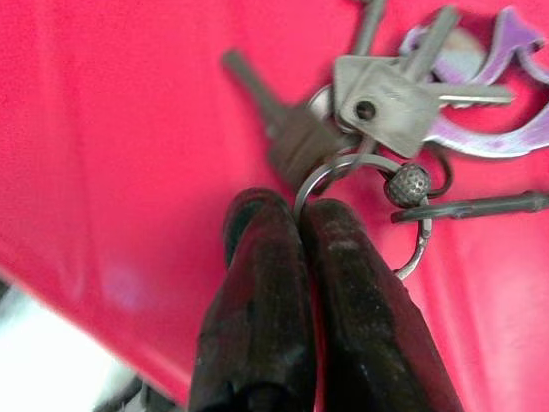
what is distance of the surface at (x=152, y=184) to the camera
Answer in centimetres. approximately 11.6 cm
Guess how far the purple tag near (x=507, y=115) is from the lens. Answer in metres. approximately 0.122 m
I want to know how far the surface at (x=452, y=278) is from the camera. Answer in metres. approximately 0.117 m
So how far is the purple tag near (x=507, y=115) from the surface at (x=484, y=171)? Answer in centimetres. approximately 2.0 cm
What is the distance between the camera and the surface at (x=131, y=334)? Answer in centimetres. approximately 11.5 cm
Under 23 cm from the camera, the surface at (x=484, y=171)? yes
